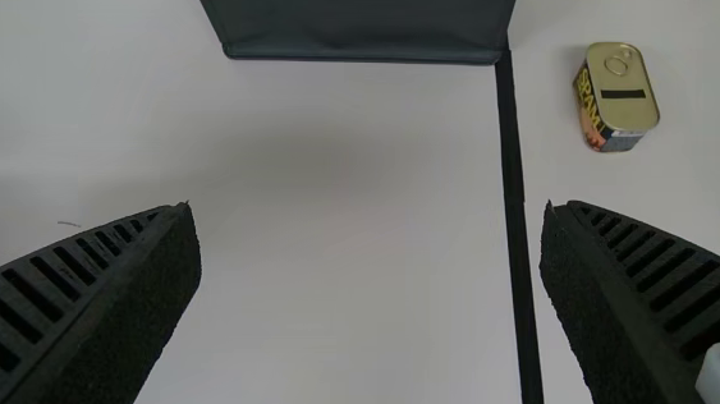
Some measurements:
So how far away from us is the small gold-lidded rectangular tin in this picture (centimeters)?
About 46.7 cm.
The small gold-lidded rectangular tin, length end to end (centimeters)?
Around 10.7 cm long.
Checking: how far is the small gold-lidded rectangular tin at (614, 90) from the black strip at (509, 127) (centimeters)?
Approximately 10.2 cm.
